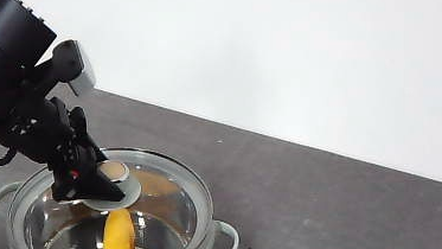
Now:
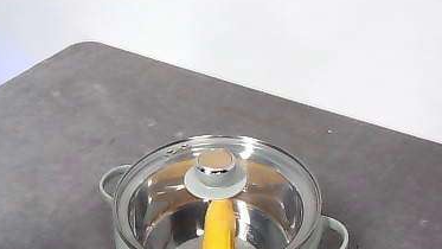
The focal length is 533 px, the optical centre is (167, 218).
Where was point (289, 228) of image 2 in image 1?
[185, 233]
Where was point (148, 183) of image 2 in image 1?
[43, 199]
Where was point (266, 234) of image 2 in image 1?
[163, 241]
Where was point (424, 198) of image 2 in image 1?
[307, 199]
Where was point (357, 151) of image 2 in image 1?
[245, 158]
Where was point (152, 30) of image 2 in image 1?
hidden
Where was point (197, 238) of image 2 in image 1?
out of view
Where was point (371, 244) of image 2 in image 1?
[262, 245]
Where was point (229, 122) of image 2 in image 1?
[124, 135]
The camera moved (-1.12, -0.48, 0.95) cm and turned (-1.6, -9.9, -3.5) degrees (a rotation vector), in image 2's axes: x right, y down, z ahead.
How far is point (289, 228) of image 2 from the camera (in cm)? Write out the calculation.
In image 1: (185, 233)
Lens distortion: small
Without the rotation = (185, 233) rotated by (1.6, 9.9, 3.5) degrees = (278, 222)
Disparity in x = 278 - 289 = -11 px
Pixels from centre = 278 - 167 = 111 px
Depth = (focal length * move right - pixels from centre * move ahead) / disparity = (533 * (-1.12) - 111 * 0.95) / (-11) = (-596.96 - 105.45) / (-11) = -702.41 / (-11) = 63.9 cm
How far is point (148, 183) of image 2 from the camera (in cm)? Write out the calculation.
In image 1: (43, 199)
Lens distortion: small
Without the rotation = (43, 199) rotated by (1.6, 9.9, 3.5) degrees = (139, 180)
Disparity in x = 139 - 148 = -9 px, too small to triangulate
Depth ~ 67.3 cm
